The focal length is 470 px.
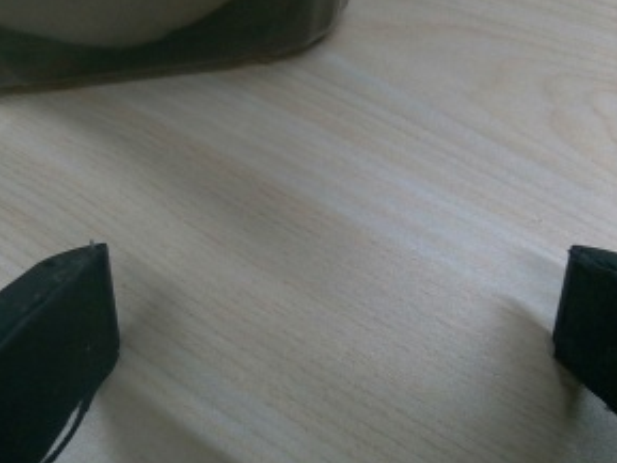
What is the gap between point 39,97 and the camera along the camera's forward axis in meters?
0.13

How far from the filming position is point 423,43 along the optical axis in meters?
0.14

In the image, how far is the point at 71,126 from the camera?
12.2cm

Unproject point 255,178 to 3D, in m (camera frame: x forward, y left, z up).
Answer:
(0.116, 0.013, 0.013)

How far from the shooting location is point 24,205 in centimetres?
11.1

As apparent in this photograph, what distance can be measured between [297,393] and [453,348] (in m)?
0.03

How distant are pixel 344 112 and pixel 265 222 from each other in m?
0.04

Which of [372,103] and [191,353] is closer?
[191,353]

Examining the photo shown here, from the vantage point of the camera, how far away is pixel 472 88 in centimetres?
13.1

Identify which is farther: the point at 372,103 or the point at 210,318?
the point at 372,103

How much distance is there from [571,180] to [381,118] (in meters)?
0.05

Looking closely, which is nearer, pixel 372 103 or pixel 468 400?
pixel 468 400

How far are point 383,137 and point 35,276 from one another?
0.287ft

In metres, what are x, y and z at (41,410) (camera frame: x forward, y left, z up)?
(0.060, 0.035, -0.024)

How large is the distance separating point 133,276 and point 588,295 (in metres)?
0.09

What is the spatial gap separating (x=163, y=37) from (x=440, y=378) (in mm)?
104

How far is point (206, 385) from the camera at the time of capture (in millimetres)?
93

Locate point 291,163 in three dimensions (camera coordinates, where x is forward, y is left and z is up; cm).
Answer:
(11.8, 0.4, 1.7)

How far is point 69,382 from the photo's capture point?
0.218ft

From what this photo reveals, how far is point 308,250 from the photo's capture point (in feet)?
0.35

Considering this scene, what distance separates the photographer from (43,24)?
0.348 feet
